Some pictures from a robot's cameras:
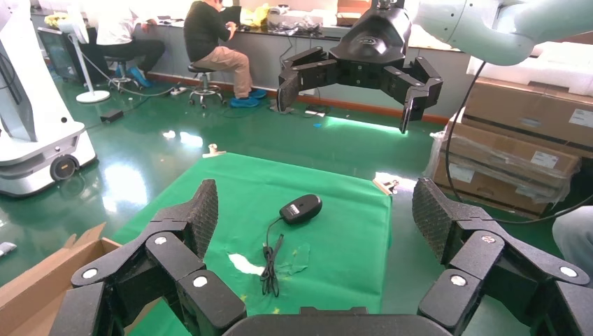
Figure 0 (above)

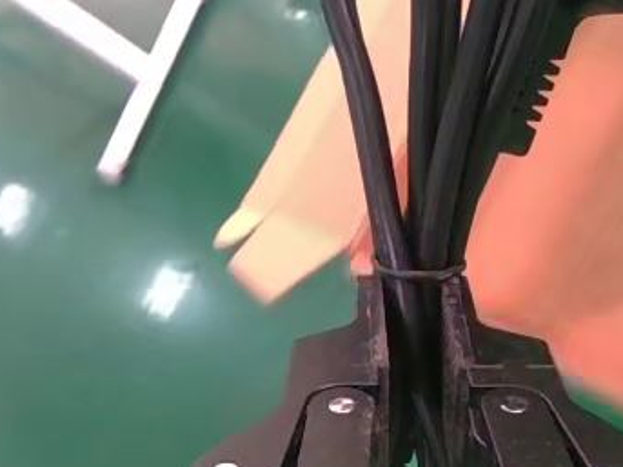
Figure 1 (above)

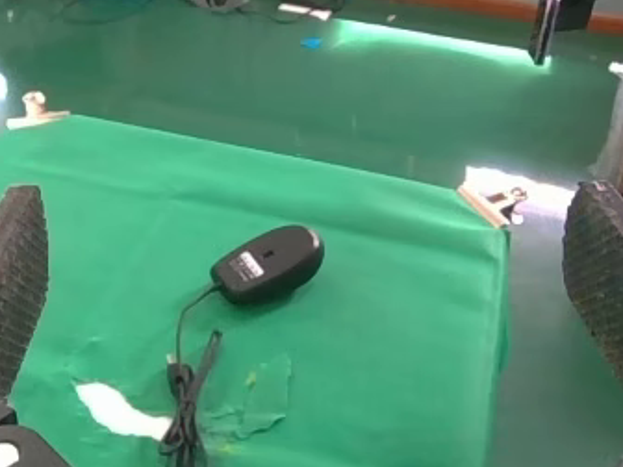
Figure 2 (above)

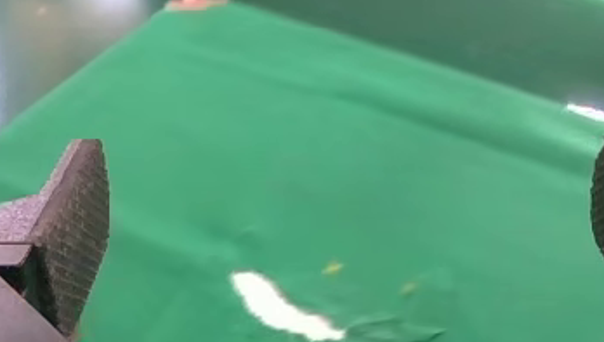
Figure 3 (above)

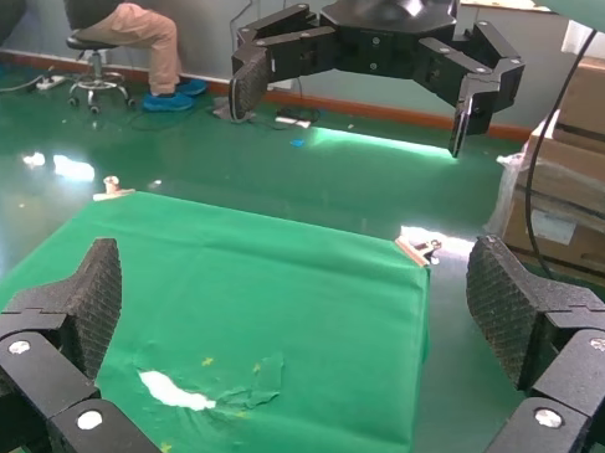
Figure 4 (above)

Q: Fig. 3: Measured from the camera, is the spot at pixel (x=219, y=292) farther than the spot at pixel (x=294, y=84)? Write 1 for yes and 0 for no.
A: 0
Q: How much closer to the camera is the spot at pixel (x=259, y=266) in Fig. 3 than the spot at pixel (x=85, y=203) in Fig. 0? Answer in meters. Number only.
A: 1.38
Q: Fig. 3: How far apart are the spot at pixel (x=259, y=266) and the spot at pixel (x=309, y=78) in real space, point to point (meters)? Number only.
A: 0.28
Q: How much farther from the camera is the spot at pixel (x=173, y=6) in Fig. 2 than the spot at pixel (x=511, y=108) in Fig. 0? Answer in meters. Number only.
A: 1.56
